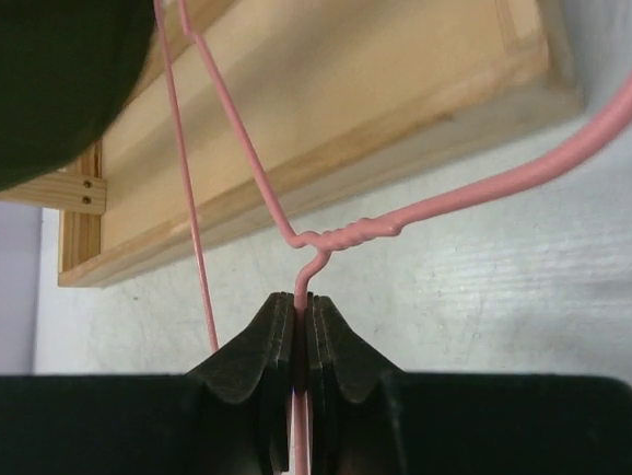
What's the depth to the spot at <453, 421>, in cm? Looks like 3.1 cm.
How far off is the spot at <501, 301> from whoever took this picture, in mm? It's 219 mm away.
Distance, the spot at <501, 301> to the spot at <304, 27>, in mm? Roughly 247 mm in a straight line.
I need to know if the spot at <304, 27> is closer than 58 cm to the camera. yes
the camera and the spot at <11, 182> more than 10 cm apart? yes
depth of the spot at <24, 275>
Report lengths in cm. 74.4 cm from the camera.
